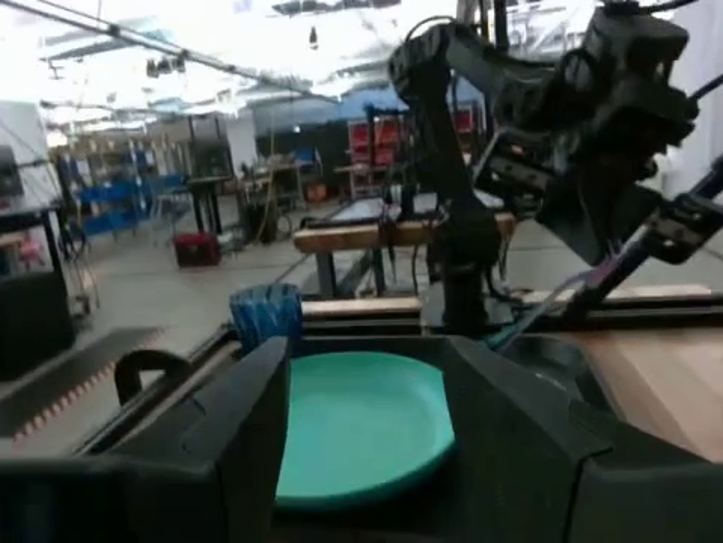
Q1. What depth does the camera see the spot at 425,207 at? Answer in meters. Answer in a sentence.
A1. The camera sees the spot at 425,207 at a depth of 1.879 m.

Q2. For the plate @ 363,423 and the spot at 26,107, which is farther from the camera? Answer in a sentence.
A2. Depth comparison of the plate @ 363,423 and the spot at 26,107: the farther is the spot at 26,107.

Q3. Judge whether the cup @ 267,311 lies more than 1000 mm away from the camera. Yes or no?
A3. no

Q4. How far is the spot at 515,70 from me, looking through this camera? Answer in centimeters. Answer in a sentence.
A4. The spot at 515,70 lies at roughly 53.6 cm from the camera.

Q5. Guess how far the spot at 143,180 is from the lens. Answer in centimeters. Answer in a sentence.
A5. The spot at 143,180 has a depth from the camera of 524.8 cm.

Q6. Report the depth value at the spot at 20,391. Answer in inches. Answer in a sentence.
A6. Relative to the camera, the spot at 20,391 sits at a depth of 103.1 in.

